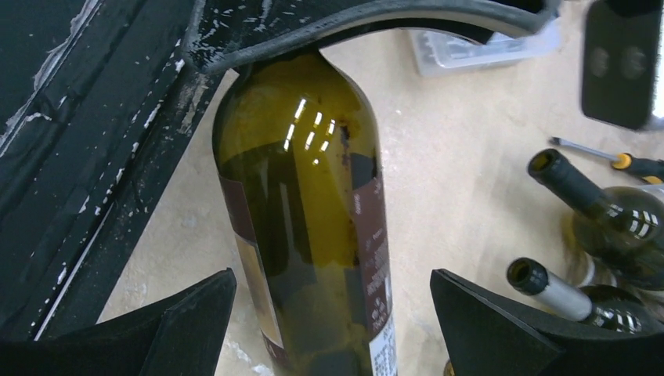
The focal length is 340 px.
State the distance between the gripper fingertips and the wine bottle at pixel <618, 211>. [centimeters] Roughly is fine. Digits only.
=> 29
